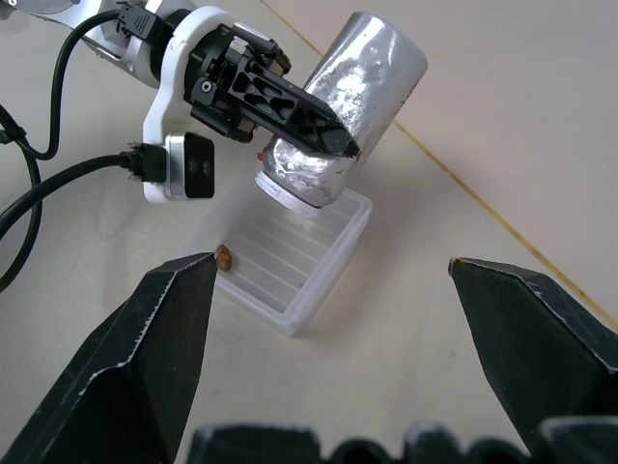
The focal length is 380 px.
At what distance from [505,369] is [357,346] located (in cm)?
15.8

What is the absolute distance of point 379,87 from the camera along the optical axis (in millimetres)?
196

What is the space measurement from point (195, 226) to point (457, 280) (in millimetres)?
222

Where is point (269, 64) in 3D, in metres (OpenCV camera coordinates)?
(-0.018, -0.092, 0.211)

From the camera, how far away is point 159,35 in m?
0.208

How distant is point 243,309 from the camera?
0.249m

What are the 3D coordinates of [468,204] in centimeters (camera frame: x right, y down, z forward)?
(12.6, -2.0, 28.8)

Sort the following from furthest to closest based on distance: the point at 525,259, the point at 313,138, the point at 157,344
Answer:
the point at 525,259 → the point at 313,138 → the point at 157,344

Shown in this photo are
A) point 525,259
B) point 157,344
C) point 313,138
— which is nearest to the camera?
point 157,344

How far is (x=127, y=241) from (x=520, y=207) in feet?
0.965

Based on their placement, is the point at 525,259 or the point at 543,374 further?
the point at 525,259

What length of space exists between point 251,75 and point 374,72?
6.3 cm

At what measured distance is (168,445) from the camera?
6.9cm

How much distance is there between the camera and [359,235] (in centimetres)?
26.2

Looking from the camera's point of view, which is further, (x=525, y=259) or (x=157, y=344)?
(x=525, y=259)

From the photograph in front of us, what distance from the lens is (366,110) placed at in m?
0.198

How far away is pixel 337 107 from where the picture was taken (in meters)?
0.200

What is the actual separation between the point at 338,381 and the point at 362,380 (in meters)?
0.014

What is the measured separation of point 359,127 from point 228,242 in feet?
0.425

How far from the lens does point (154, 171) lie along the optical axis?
0.200 m

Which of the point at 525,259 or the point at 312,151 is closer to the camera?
the point at 312,151

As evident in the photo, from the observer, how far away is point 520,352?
0.074m

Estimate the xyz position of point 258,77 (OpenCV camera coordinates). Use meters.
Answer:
(-0.022, -0.076, 0.189)
